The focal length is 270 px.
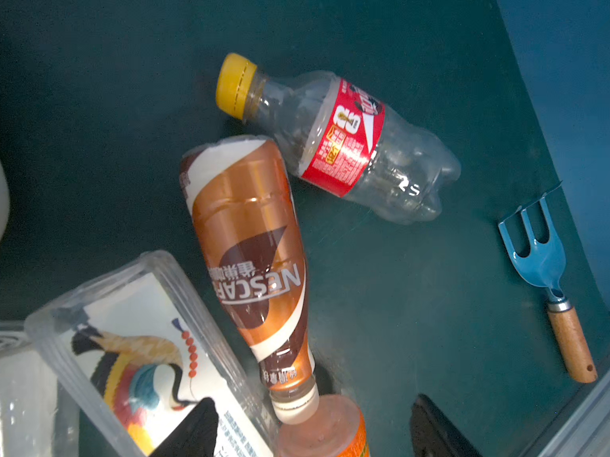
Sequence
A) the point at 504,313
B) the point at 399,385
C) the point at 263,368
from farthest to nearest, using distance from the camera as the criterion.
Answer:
the point at 504,313
the point at 399,385
the point at 263,368

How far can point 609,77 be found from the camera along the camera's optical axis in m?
0.241

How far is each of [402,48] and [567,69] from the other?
0.553 feet

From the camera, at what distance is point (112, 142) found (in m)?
0.175

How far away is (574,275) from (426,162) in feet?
0.861

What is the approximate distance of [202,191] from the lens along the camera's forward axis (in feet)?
0.446

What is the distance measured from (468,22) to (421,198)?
0.640 ft

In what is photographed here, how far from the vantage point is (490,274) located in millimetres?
251

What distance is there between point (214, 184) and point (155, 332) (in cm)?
6.8

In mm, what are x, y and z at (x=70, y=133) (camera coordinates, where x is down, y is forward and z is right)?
(-53, 169, -140)

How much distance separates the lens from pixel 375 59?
22.8 cm

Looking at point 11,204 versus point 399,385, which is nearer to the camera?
point 11,204

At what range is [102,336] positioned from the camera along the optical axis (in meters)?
0.107

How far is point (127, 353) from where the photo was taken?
0.357 ft

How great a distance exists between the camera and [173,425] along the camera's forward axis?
0.114m

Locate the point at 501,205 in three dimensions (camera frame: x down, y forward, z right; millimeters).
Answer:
(-21, 259, 195)

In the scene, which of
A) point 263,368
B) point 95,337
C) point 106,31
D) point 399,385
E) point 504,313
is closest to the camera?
point 95,337

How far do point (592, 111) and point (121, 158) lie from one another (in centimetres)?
40.5

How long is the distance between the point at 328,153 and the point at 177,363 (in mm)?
125

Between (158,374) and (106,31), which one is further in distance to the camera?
(106,31)

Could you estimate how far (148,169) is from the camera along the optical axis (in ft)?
0.587

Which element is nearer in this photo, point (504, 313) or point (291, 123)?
point (291, 123)

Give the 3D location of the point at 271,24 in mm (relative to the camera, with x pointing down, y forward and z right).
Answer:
(-139, 207, -24)
